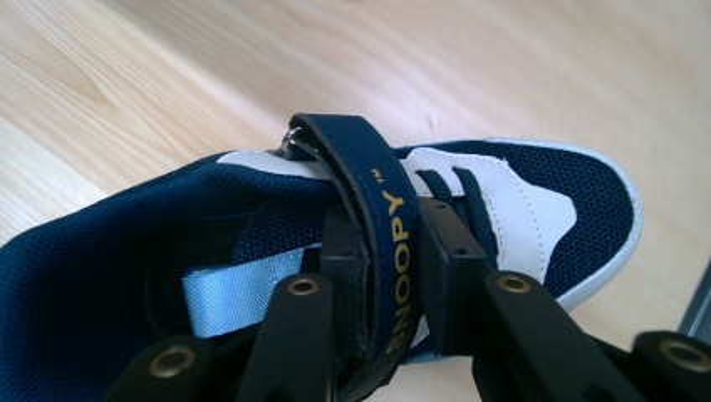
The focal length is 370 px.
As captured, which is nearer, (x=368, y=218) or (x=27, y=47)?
(x=368, y=218)

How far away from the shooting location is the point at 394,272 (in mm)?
83

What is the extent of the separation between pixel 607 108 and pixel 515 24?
0.078 metres

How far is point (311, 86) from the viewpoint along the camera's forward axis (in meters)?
0.215

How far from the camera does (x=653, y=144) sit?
22.4 cm

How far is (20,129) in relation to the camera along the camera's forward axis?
19.7 centimetres

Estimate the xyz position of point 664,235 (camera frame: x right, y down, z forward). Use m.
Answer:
(0.183, 0.021, 0.214)

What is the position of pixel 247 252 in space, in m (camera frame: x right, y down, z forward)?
(-0.031, 0.015, 0.105)

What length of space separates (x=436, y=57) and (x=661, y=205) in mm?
162

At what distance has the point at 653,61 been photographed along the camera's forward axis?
235 mm

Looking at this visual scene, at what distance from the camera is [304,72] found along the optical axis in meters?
0.216

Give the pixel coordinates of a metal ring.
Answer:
[290, 139]

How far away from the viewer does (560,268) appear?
12.0 cm

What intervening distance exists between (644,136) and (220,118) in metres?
0.257

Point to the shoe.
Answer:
[518,196]

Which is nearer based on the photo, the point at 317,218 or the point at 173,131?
the point at 317,218

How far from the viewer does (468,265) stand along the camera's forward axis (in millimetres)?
71

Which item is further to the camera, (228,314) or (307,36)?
(307,36)

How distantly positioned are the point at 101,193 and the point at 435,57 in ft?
0.676
